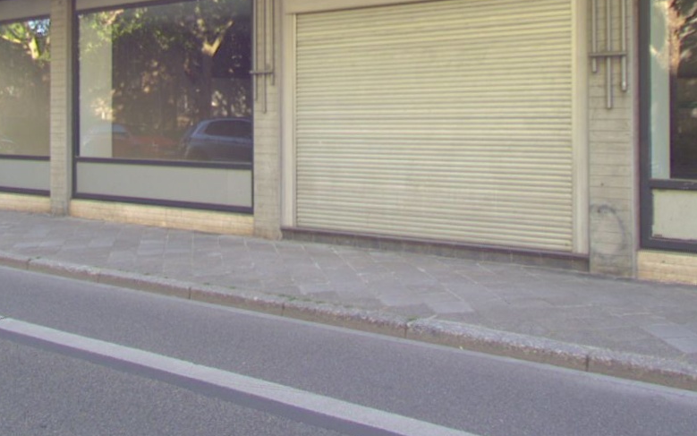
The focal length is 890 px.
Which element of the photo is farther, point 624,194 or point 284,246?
point 284,246

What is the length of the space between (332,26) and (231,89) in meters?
11.8

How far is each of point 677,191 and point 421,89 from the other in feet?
8.57

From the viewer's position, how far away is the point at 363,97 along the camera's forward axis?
9808 millimetres

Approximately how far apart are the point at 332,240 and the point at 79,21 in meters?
5.35

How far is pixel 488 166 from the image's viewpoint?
9039 millimetres

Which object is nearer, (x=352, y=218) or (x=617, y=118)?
(x=617, y=118)

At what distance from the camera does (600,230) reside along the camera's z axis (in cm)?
838

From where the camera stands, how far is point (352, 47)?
9.76 m

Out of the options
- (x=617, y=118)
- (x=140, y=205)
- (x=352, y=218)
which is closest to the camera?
(x=617, y=118)

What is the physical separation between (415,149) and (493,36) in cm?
138

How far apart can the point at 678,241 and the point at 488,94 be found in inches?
84.0

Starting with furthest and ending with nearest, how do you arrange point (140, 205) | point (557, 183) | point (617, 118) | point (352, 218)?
point (140, 205) > point (352, 218) > point (557, 183) > point (617, 118)

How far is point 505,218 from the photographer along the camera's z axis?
8.97 m

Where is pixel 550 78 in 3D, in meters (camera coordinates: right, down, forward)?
(1.88, -1.29, 8.58)

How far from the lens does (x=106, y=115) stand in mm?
13149

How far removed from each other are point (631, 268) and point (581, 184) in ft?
2.73

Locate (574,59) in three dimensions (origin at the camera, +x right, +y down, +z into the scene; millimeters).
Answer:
(2064, -1425, 8416)

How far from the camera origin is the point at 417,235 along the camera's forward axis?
9.58 meters

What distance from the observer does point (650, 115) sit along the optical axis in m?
8.13

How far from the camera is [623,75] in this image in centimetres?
811

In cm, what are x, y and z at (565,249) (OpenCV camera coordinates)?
(198, 26, 871)

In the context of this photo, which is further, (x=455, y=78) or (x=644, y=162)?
(x=455, y=78)
